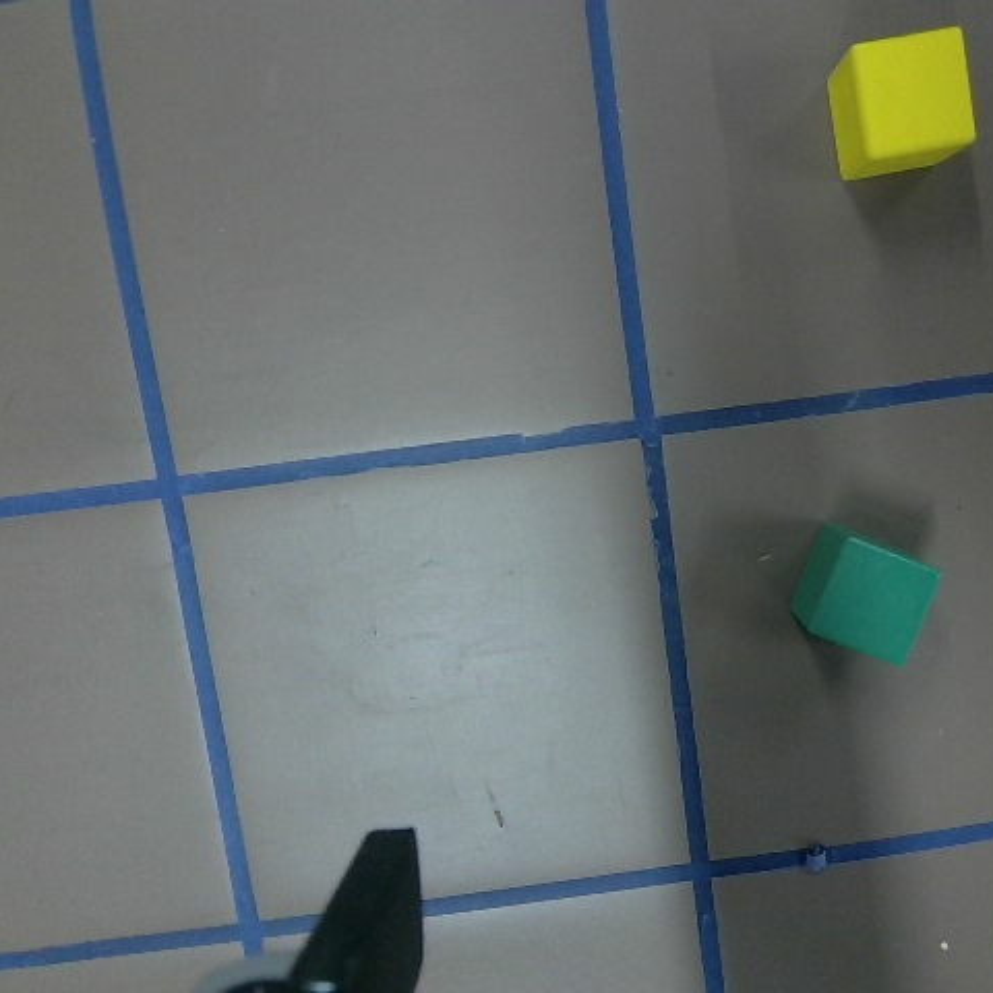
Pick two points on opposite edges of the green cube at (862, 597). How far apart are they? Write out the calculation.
Physical span: about 4.9 cm
Edges: (842, 647), (884, 547)
Apparent span = sqrt((884 - 842)^2 + (647 - 547)^2) = 108 px
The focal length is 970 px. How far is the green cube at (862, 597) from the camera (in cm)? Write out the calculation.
Depth = focal length * physical span / apparent span = 970 * 4.9 / 108 = 44.0 cm
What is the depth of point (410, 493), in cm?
47.6
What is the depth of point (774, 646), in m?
0.498
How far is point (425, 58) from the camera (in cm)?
44.0
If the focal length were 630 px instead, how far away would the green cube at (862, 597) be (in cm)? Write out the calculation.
Depth = focal length * physical span / apparent span = 630 * 4.9 / 108 = 28.6 cm
